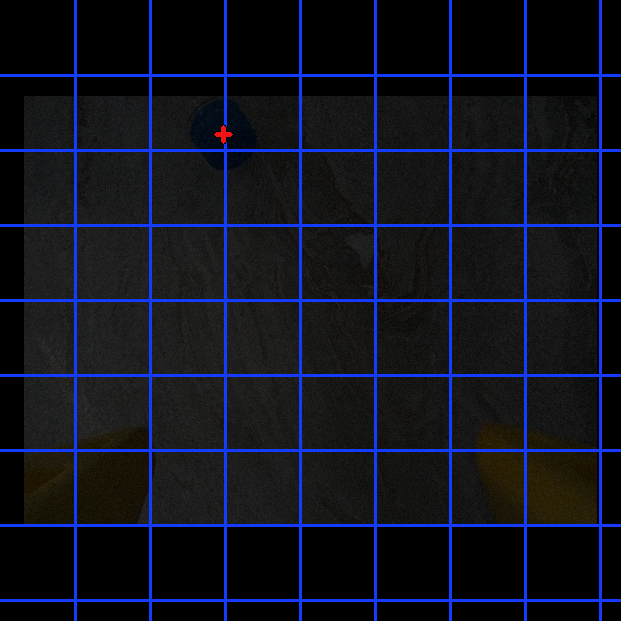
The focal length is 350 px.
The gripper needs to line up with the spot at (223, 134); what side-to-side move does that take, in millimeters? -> left by 44
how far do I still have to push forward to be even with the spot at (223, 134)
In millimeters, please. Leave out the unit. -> 121
